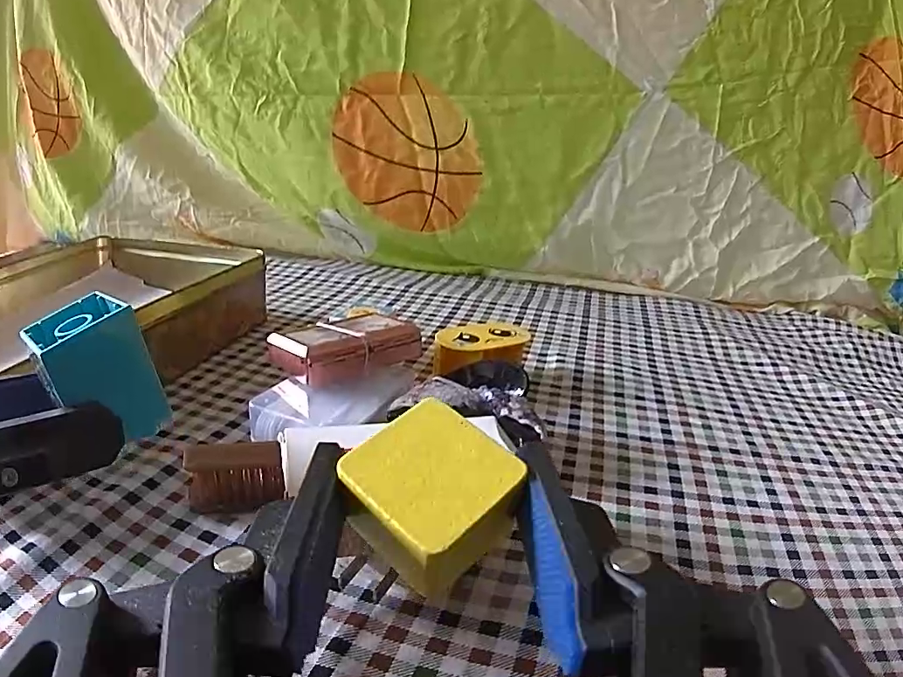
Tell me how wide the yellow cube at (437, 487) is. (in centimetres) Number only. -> 3.3
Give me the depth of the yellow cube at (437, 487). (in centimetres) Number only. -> 10.0
